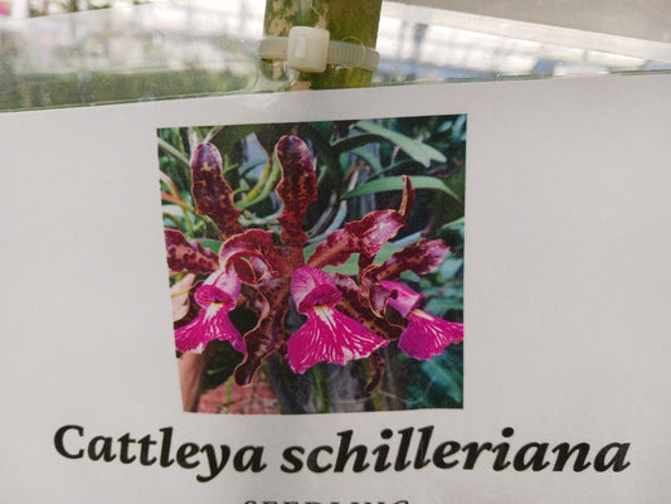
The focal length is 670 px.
Width-wise, the printed photo of orchid at (316, 263) comes in at 6.6 cm.
The longest visible dimension of the plastic clamp at (316, 51) is 2.6 cm.
The distance of the plastic clamp at (316, 51) from the printed photo of orchid at (316, 263) is about 4.6 cm.
